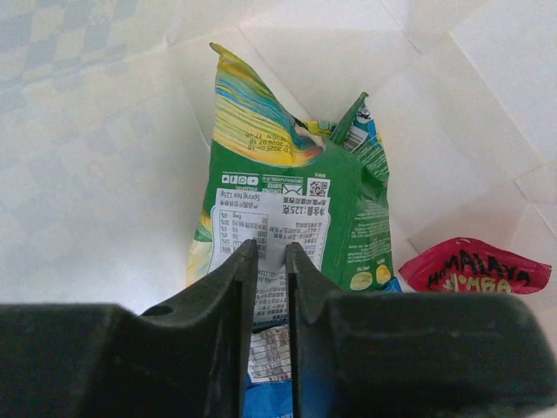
Relative to the camera, the spot at pixel (30,192) sits at a depth of 14.8 cm.
The range from the camera to the spot at pixel (419,275) is 22.3 cm.
Along the camera's viewing axis, the spot at pixel (286,166) is 14.6 cm out.
